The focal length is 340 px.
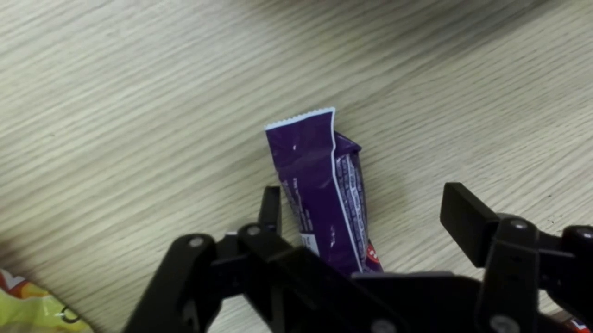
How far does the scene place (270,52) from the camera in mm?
178

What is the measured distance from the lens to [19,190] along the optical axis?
0.171 meters

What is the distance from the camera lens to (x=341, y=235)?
155 millimetres

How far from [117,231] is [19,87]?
0.086m

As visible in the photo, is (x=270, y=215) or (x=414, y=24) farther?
(x=414, y=24)

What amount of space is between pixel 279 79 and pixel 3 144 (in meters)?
0.142

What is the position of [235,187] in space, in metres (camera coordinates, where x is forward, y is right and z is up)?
(0.180, -0.034, -0.013)

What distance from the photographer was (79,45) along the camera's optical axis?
17.0cm

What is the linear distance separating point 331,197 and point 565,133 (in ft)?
0.488

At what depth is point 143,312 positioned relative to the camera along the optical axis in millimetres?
80

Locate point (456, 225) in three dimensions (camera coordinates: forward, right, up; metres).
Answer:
(0.149, 0.069, -0.028)

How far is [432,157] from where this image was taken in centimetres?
18.9

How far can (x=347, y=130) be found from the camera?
184mm

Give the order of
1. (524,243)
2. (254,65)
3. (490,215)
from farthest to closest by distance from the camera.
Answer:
(254,65) > (490,215) > (524,243)

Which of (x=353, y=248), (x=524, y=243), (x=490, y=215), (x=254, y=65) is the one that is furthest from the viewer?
(x=254, y=65)

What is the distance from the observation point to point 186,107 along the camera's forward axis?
0.176 m

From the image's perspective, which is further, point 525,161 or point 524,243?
point 525,161

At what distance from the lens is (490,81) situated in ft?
0.622

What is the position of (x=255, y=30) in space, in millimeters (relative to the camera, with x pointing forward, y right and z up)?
(177, -23, 70)

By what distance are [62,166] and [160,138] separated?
50mm

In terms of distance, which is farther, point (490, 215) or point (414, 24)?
point (414, 24)

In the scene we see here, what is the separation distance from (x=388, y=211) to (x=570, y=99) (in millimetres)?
123

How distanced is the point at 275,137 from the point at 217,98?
0.123 ft
